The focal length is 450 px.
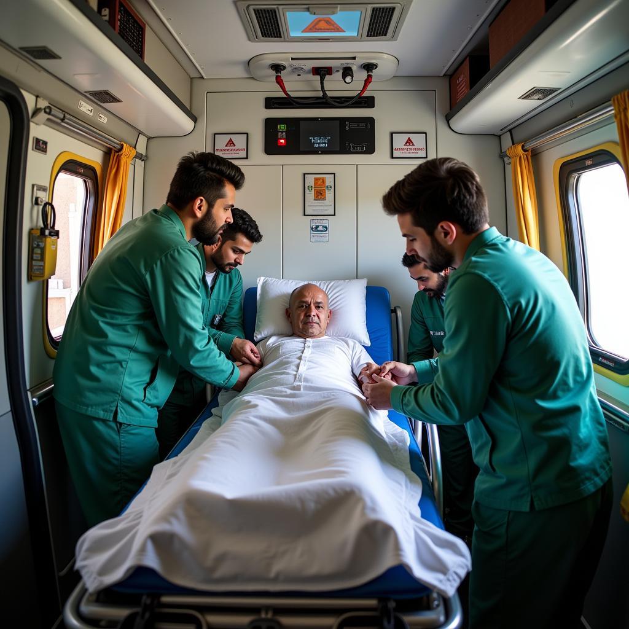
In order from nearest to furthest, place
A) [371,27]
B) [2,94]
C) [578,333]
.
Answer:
[578,333] < [2,94] < [371,27]

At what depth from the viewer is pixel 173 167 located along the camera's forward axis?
422 cm

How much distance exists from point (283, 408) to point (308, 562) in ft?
3.13

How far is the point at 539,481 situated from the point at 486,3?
9.68ft

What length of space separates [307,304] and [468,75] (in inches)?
89.4

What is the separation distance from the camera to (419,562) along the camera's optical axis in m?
1.43

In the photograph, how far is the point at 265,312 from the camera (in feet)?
12.2

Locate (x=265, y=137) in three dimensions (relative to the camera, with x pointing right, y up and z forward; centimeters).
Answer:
(-46, 163, 419)

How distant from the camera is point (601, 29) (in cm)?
213

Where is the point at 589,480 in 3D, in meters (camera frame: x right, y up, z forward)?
(1.05, -0.63, 1.73)

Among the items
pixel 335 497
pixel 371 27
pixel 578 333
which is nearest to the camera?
pixel 335 497

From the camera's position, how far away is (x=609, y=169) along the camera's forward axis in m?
2.98

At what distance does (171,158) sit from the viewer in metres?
4.22

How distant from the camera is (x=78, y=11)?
215 centimetres

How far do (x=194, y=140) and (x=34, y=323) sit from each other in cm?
230

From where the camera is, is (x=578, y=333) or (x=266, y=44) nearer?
(x=578, y=333)

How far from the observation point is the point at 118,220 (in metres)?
3.58

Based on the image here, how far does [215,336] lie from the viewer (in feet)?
11.0

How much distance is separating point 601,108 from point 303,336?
2379 millimetres

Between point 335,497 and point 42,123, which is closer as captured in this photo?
point 335,497

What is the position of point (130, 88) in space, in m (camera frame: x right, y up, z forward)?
(-1.19, 1.46, 2.93)

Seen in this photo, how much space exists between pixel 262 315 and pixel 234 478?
218 centimetres
